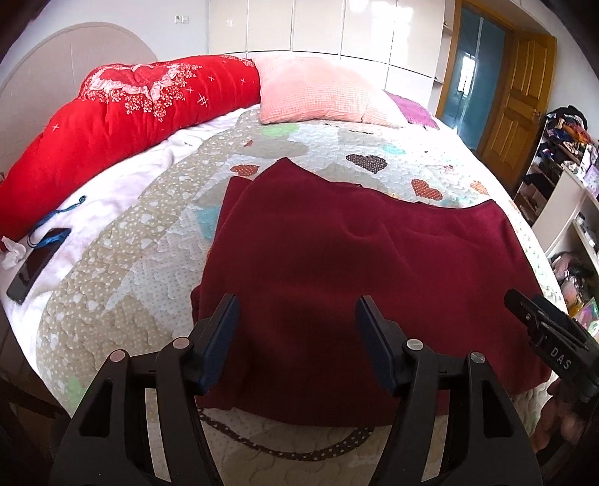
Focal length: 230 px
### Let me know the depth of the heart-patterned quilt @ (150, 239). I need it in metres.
Roughly 0.219 m.

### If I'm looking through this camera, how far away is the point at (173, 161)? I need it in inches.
The point at (173, 161) sits about 14.2 in away.

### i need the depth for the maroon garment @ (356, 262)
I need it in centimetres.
Maybe 16.9 cm.

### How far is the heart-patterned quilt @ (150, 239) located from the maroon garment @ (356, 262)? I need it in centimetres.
Around 21.3 cm, point to point.

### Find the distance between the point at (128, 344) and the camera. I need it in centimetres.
Its depth is about 14.0 cm.

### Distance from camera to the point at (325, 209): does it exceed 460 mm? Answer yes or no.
No

